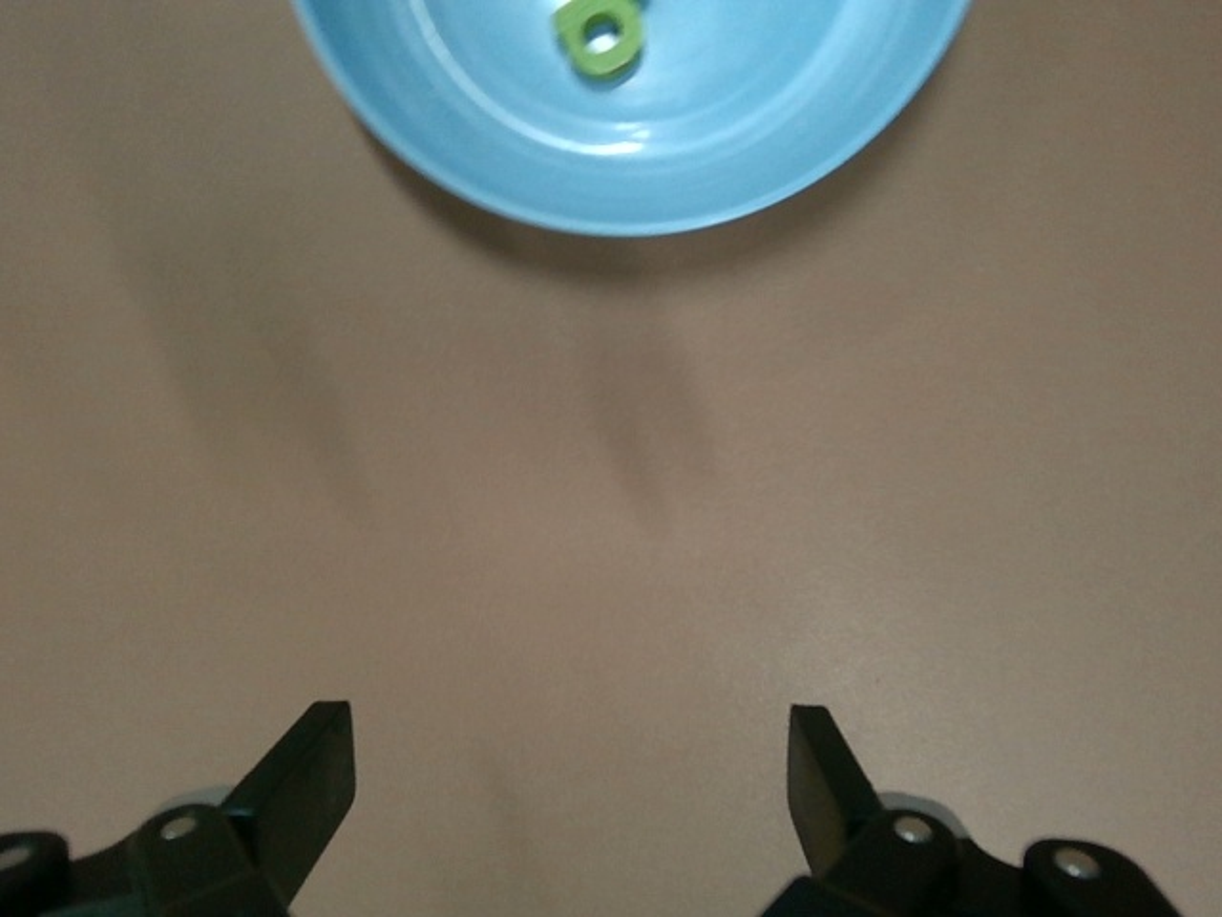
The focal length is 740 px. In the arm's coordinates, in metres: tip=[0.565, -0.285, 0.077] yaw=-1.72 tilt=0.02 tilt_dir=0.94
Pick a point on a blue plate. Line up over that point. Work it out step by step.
Blue plate: at (478, 134)
Spot straight below the gripper: (590, 635)
Offset right in the picture ≈ -0.028 m
Offset up in the picture ≈ 0.156 m
Picture right, in the arm's axes = (cos(yaw), sin(yaw)) = (cos(-1.72), sin(-1.72)) = (-0.149, -0.989)
Picture up, in the arm's axes = (-sin(yaw), cos(yaw)) = (0.989, -0.149)
Move = offset right × picture right + offset up × picture up = -0.028 × (-0.149, -0.989) + 0.156 × (0.989, -0.149) = (0.158, 0.004) m
New position = tip + move = (0.565, -0.285) + (0.158, 0.004) = (0.723, -0.281) m
Length of the move = √(0.158² + 0.004²) = 0.158 m
Already lined up (within 0.02 m)? 0.158 ≥ 0.02, so no
